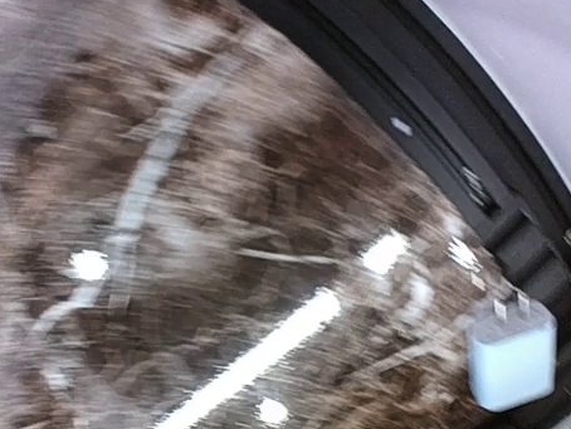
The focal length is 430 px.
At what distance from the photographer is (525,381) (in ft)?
0.595

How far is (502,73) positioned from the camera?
0.656 ft

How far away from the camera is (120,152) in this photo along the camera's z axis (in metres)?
0.184

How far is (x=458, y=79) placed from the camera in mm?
215

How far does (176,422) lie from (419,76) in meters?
0.237

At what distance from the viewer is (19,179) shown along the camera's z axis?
188 millimetres

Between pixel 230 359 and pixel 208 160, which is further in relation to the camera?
pixel 230 359

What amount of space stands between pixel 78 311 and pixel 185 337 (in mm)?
61

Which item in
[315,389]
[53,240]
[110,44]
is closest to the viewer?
[110,44]

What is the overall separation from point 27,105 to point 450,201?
0.204 meters

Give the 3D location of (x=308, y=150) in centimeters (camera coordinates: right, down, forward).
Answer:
(1.0, -2.7, 18.2)

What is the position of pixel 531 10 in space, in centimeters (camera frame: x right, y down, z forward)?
(9.3, -7.6, 13.2)

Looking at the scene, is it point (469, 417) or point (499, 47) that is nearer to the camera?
point (499, 47)

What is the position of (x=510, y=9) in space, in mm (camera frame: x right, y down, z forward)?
(91, -82, 145)

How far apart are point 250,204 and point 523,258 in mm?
151

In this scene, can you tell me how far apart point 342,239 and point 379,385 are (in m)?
0.086

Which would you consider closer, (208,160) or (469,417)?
(208,160)

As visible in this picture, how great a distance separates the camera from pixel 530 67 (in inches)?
6.69

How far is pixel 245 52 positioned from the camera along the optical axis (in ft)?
0.561

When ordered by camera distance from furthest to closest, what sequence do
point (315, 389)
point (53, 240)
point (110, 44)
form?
point (315, 389) > point (53, 240) > point (110, 44)

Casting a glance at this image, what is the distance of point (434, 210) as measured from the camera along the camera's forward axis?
0.188 metres

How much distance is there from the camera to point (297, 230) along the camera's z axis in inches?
7.59

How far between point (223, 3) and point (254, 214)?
0.305ft
